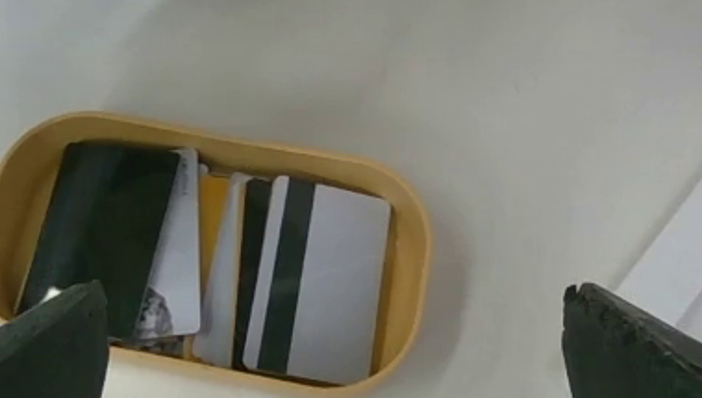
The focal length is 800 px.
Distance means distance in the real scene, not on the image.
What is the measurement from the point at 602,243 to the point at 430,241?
3.61 inches

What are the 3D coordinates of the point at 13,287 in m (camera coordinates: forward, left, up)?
(0.348, 0.148, -0.039)

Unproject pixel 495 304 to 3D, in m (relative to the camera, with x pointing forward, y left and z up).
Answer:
(0.366, -0.066, -0.048)

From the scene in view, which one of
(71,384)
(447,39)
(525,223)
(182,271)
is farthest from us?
(447,39)

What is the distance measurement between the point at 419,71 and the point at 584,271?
0.420 feet

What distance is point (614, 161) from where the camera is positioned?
1.284 ft

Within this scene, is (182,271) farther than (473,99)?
No

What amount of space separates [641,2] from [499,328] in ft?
0.636

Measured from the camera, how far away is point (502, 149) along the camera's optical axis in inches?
15.48

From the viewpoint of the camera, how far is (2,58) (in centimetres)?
40.9

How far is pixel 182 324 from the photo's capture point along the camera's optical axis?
0.332 metres

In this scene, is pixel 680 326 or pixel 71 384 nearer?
pixel 71 384

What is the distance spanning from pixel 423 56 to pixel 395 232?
10.3 centimetres

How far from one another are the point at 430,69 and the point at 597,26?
0.091m

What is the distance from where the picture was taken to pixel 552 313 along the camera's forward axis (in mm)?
364

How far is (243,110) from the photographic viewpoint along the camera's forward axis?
1.312 ft

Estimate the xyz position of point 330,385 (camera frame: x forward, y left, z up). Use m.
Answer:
(0.342, 0.009, -0.080)

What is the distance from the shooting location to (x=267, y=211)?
351 millimetres

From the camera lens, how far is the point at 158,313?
333mm

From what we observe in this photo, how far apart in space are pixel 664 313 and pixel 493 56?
15.3 cm

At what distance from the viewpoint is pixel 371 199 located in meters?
0.359

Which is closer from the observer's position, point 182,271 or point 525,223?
point 182,271

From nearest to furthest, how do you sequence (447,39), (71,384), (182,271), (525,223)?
1. (71,384)
2. (182,271)
3. (525,223)
4. (447,39)
